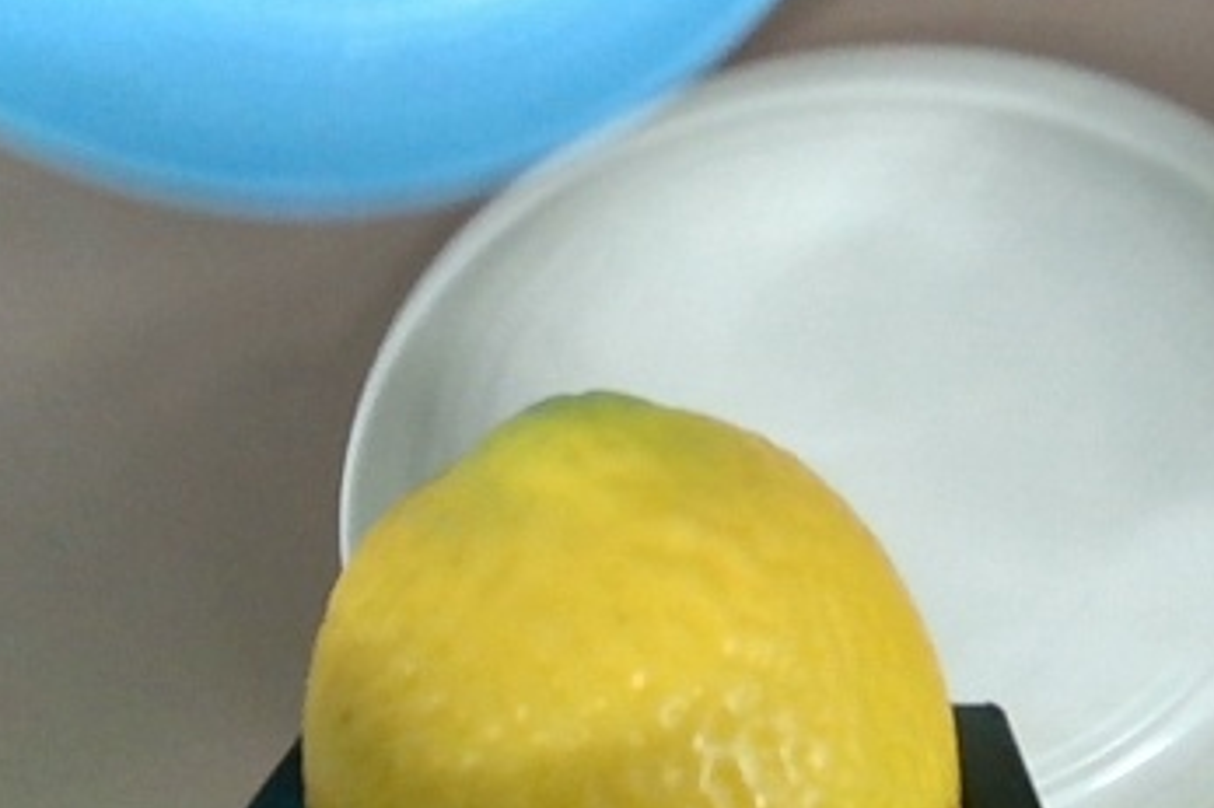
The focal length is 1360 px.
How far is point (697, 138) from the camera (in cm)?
24.5
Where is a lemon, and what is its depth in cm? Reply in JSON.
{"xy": [638, 760], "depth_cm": 11.2}
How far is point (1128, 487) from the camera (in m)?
0.27
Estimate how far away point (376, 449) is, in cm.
26.6
